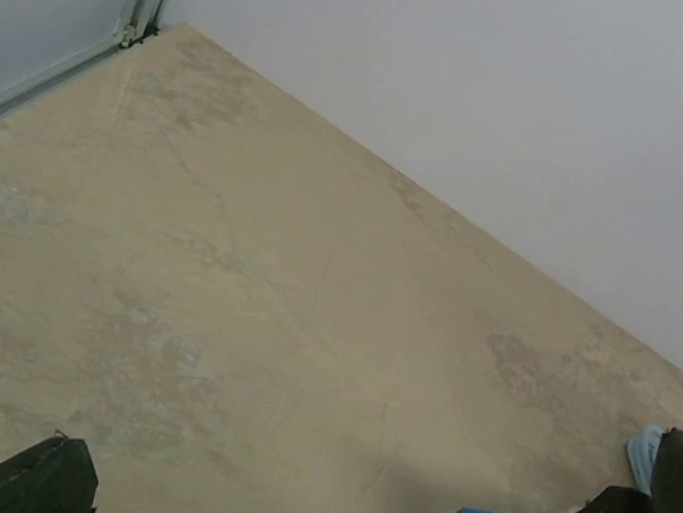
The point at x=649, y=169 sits 24.8 in from the camera.
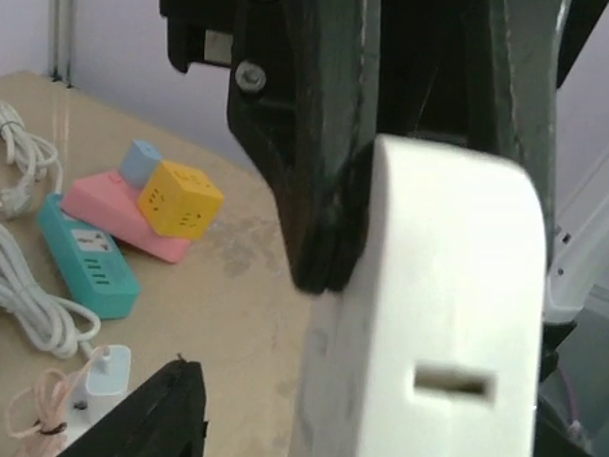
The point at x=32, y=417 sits 14.8 in from the camera.
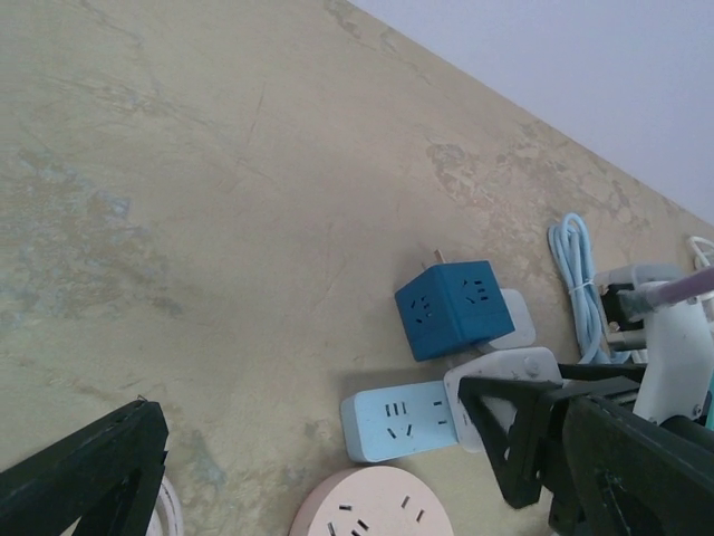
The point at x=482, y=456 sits 13.2 in from the camera.
